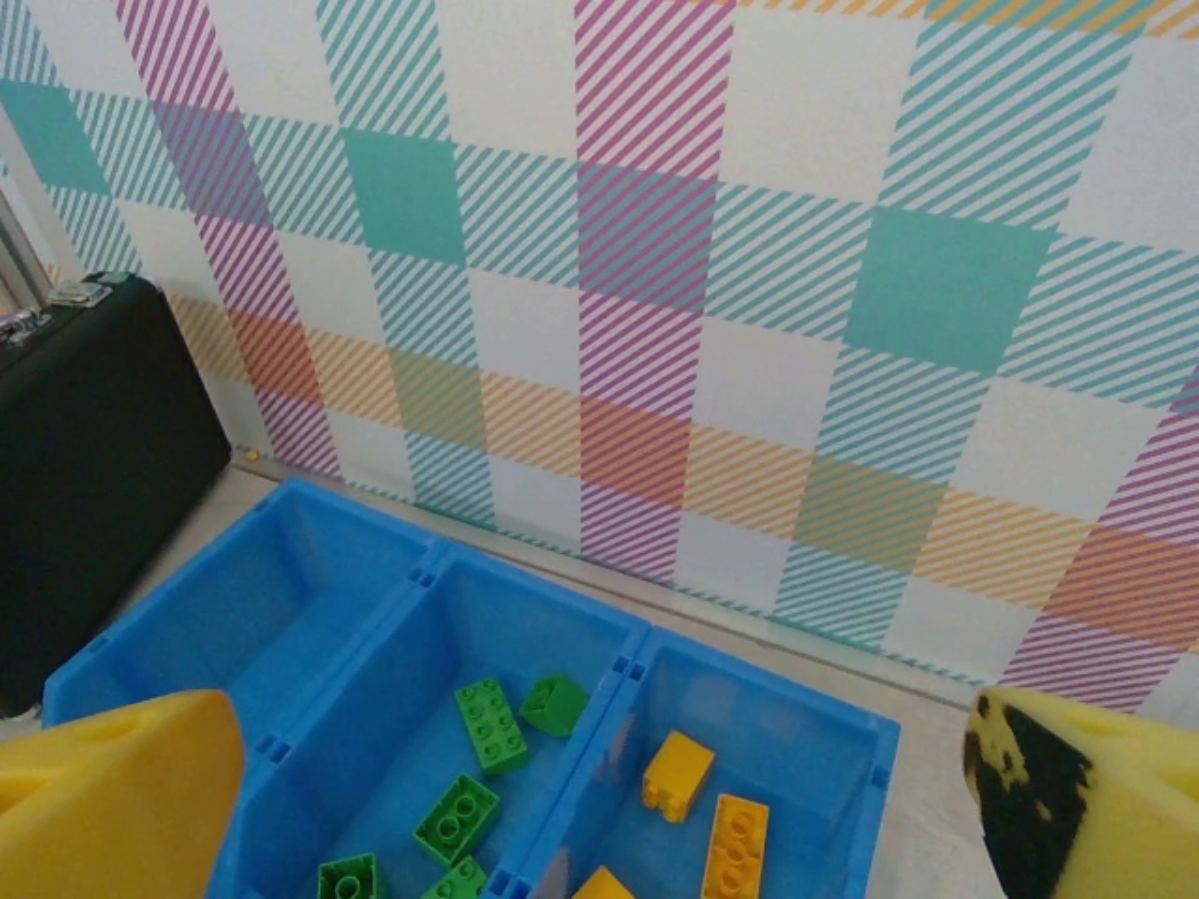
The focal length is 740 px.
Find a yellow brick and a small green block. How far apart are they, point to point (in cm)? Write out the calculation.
Yellow brick: pixel (680, 766), depth ≈ 47.5 cm
Small green block: pixel (493, 729), depth ≈ 50.7 cm
Gap across the image ≈ 12.6 cm
Depth gap = 50.7 − 47.5 = 3.2 cm
Distance = √(gap across the image² + depth gap²) = √(12.6² + 3.2²) = 13.0 cm
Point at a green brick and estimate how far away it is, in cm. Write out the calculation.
Pixel: (555, 703)
Edge pixels: (541, 730), (568, 676)
Size in pixels = √((568 − 541)² + (730 − 676)²) = 60 px
Actual size ≈ 4.1 cm
Depth = focal length × actual size ÷ size in pixels = 740 × 4.1 ÷ 60 = 50.6 cm
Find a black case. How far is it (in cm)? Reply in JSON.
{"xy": [115, 444], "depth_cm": 57.7}
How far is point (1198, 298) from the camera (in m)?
0.361
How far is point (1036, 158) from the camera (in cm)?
35.1
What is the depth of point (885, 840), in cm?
47.9
